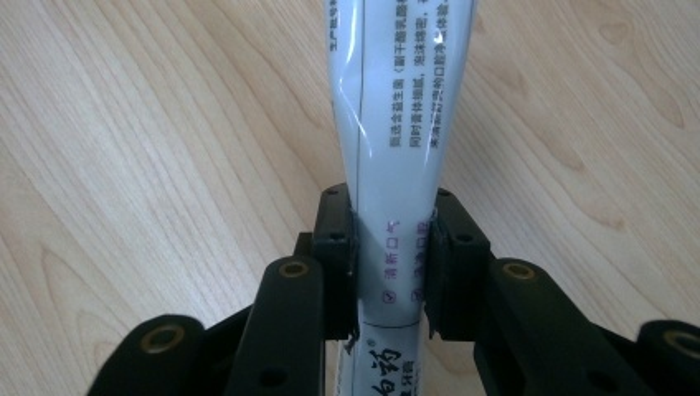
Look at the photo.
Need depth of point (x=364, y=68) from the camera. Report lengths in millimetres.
around 75 millimetres
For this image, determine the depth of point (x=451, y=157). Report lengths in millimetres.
around 170 millimetres
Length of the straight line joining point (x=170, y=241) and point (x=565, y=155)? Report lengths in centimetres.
around 18.9 centimetres
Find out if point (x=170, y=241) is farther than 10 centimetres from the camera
yes
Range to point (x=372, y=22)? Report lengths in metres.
around 0.071 metres
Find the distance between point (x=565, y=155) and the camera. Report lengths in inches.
around 6.8 inches
